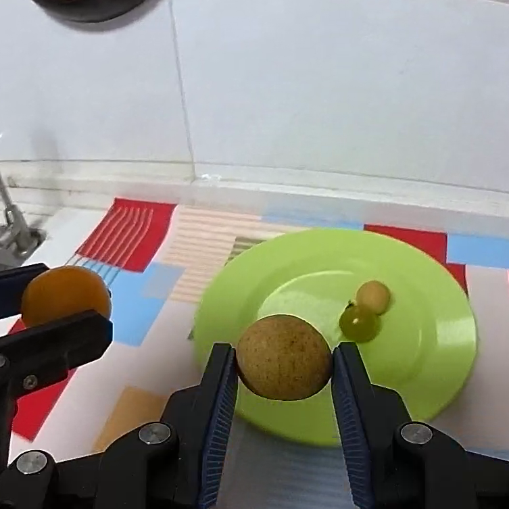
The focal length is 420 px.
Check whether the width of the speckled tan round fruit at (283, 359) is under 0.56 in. No.
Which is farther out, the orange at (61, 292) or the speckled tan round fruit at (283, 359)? The orange.
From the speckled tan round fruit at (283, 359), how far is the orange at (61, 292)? 8.2 cm.
